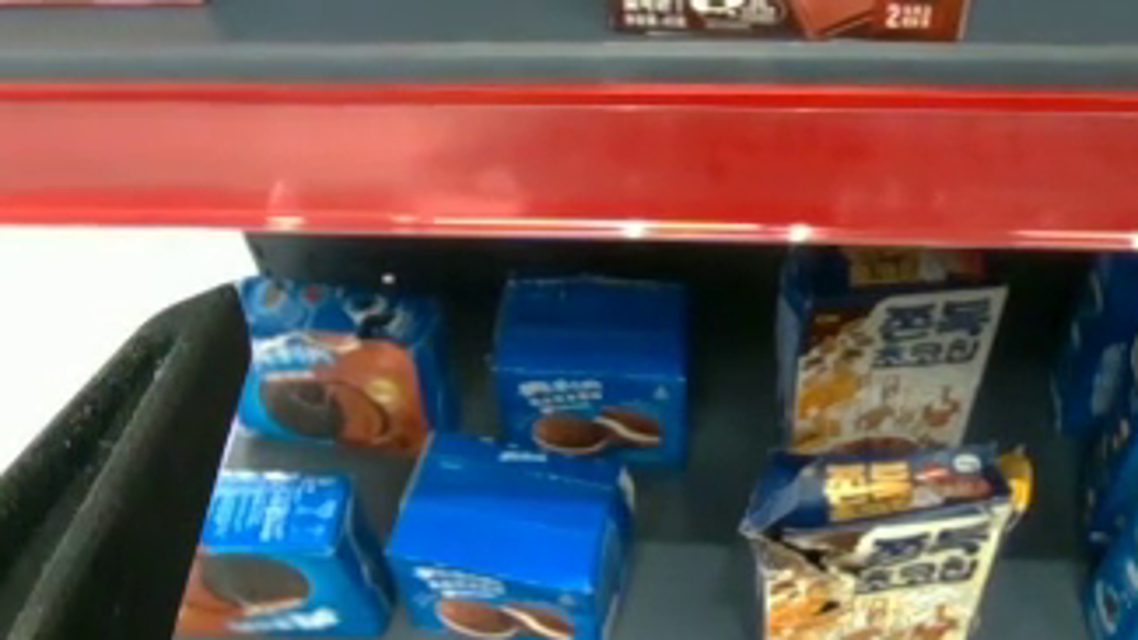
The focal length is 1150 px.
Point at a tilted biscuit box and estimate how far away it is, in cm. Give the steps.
Pixel: (887, 571)
Edge pixels: (756, 574), (994, 562)
Size in the image = √((994 − 756)² + (574 − 562)²) = 238 px
Physical size ≈ 10.8 cm
Distance = focal length × physical size ÷ size in the image = 1150 × 10.8 ÷ 238 = 52.2 cm
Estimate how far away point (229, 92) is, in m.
0.257
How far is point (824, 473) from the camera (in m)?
0.505
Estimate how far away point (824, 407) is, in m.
0.610
